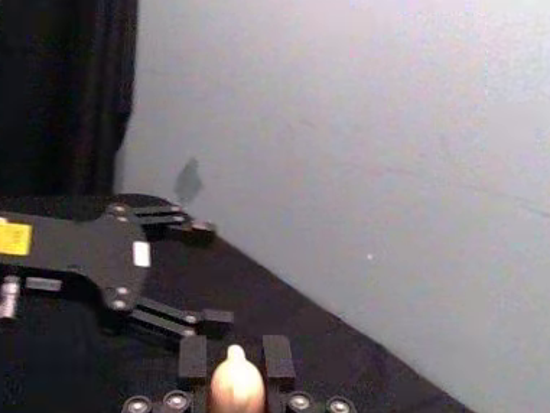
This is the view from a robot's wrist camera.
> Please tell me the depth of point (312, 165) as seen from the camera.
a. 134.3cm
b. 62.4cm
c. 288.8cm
b
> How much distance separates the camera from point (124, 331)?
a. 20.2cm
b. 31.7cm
b
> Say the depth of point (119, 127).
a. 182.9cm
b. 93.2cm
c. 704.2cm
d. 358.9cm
b
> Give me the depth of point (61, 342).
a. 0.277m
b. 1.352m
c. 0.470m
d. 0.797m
c
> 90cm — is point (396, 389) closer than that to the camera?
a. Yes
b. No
a
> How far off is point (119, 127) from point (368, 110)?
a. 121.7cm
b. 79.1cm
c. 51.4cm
c
